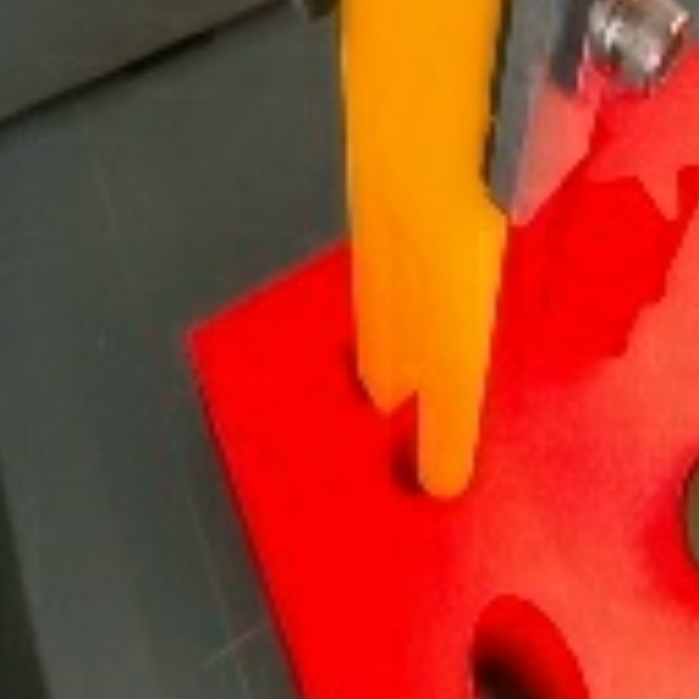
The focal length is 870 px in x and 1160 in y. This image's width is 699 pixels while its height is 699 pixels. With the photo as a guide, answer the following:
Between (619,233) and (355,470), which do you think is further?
(355,470)

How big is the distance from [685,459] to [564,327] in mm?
42

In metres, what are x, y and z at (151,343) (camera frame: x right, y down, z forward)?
(-0.069, -0.002, 0.305)

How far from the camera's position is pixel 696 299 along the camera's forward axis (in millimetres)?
254

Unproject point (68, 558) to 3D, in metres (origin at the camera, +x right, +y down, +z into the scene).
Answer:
(-0.088, 0.049, 0.279)

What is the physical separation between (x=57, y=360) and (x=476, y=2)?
22.8 cm

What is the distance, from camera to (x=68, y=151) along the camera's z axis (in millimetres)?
334

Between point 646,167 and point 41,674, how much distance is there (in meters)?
0.20

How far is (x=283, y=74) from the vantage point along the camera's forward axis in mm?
348

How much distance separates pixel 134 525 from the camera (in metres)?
0.28

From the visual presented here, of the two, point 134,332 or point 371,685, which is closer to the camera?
point 371,685

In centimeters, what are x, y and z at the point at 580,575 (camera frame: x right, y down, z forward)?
(6.0, 4.3, 22.5)

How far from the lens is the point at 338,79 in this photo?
34.8cm

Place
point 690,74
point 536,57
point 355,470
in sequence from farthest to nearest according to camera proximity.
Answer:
point 690,74 > point 355,470 > point 536,57

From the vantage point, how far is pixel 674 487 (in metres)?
0.23

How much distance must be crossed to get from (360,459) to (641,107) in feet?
0.33

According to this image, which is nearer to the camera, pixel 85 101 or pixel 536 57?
pixel 536 57

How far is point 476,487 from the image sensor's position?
23.4 cm

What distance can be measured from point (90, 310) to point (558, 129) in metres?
0.23

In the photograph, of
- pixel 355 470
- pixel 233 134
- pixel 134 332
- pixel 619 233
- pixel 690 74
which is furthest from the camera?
pixel 233 134

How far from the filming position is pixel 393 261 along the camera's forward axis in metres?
0.18

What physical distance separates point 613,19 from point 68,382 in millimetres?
239

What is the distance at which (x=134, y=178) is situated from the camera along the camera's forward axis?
12.99 inches
